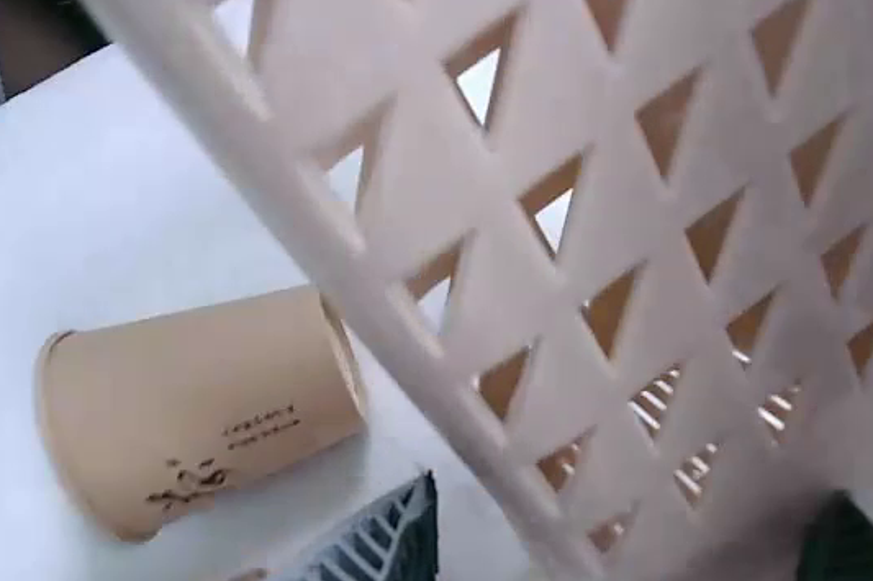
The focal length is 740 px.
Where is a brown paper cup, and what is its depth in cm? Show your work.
Position in the image: (199, 409)
Endpoints: (181, 311), (216, 492)
Size in pixels = √((216 - 181)² + (492 - 311)²) = 184 px
Real size ≈ 6.2 cm
Depth = focal length · real size / size in pixels = 740 · 6.2 / 184 = 24.9 cm
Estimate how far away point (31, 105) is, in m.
0.366
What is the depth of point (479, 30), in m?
0.075
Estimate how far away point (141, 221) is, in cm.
33.0
